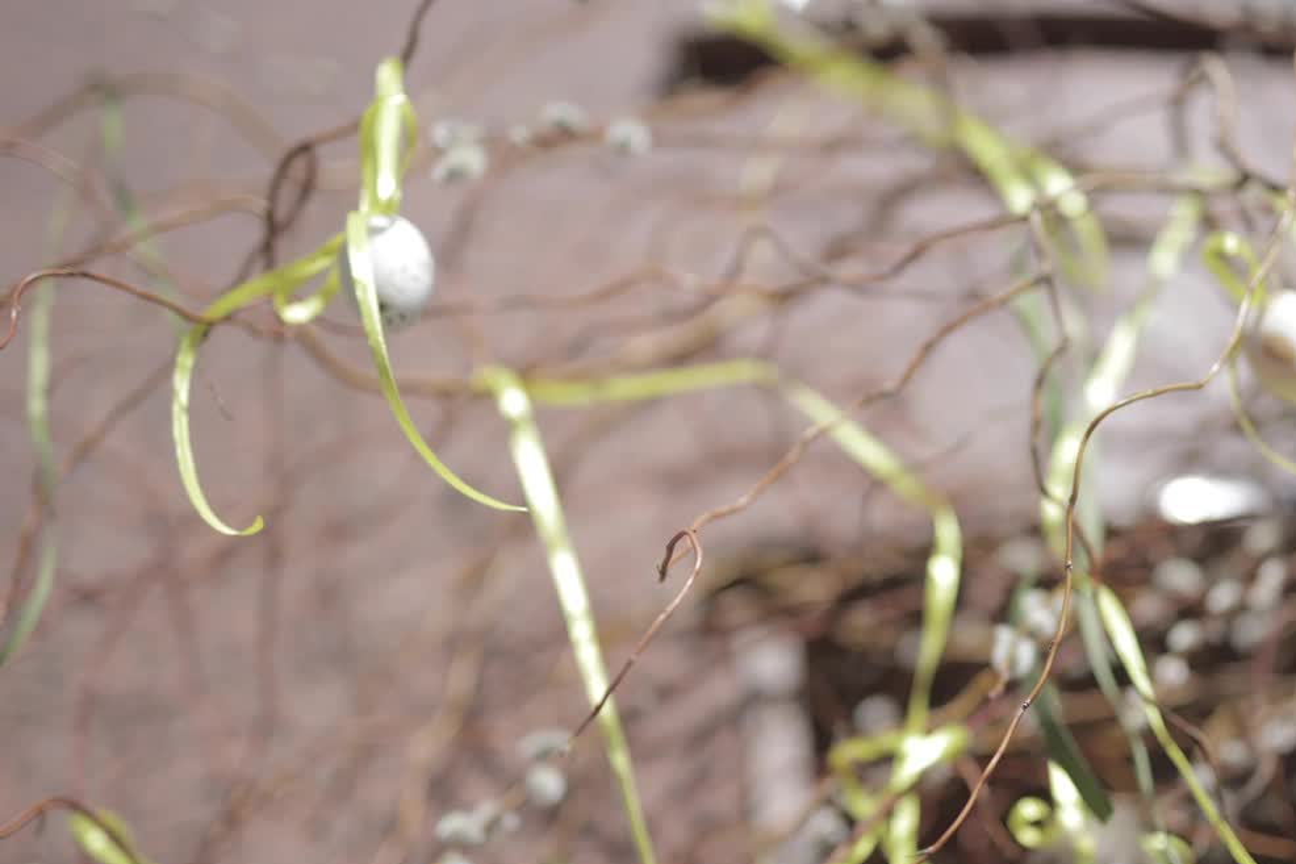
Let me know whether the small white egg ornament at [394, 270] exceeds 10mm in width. Yep.
